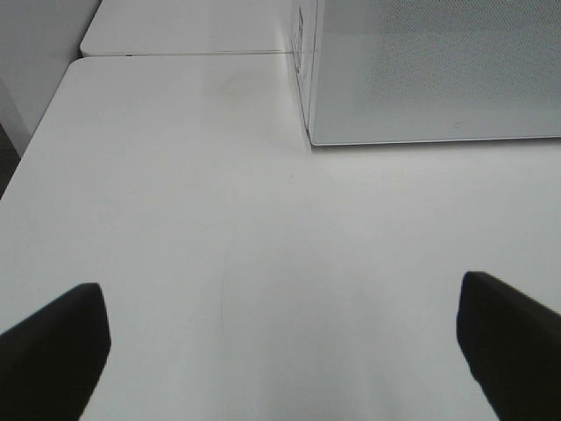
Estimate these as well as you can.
what correction lines the end effector up with the microwave located at column 392, row 70? horizontal and vertical
Use cm.
12.7 centimetres right / 2.8 centimetres up
What forward distance along the approach axis separates the fingertips from the microwave located at column 392, row 70, in cm?
37.9 centimetres
